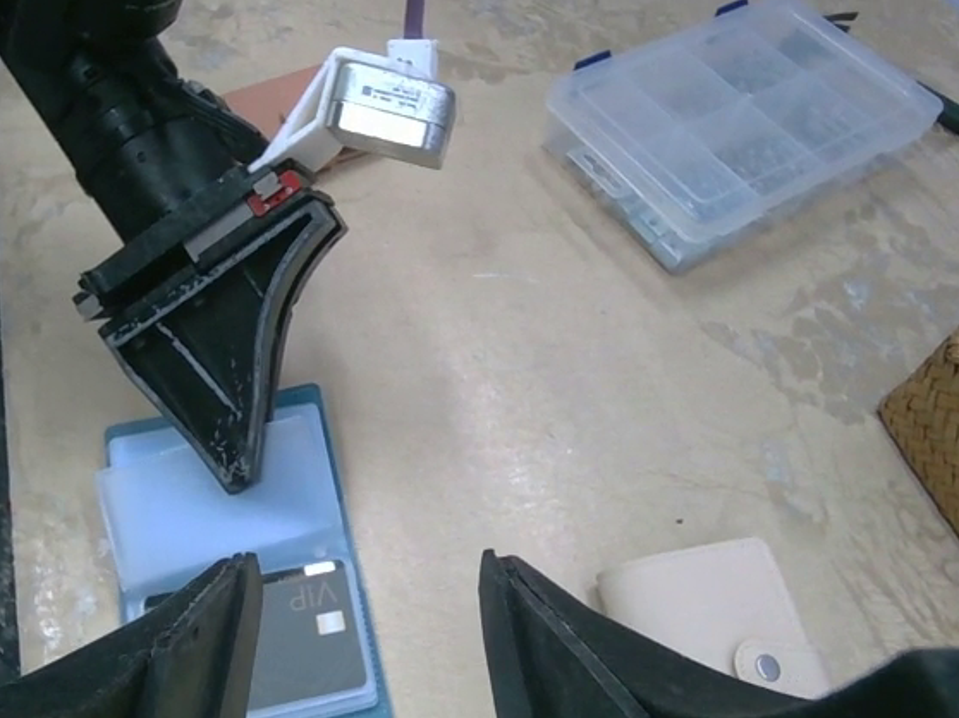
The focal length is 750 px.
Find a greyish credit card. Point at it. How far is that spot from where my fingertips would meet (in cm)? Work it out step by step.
Where the fingertips would meet: pixel (369, 590), depth: about 14.6 cm
Greyish credit card: pixel (310, 639), depth: about 30.8 cm
Ahead = object depth - fingertip depth = 30.8 - 14.6 = 16.2 cm
Right of the fingertips: about -2.7 cm
Down from the fingertips: about 6.0 cm
Straight-line distance = sqrt(ahead^2 + right^2 + down^2) = sqrt(16.2^2 + (-2.7)^2 + 6.0^2) = 17.5 cm
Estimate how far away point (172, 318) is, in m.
0.289
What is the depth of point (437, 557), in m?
0.337
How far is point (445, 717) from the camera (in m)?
0.303
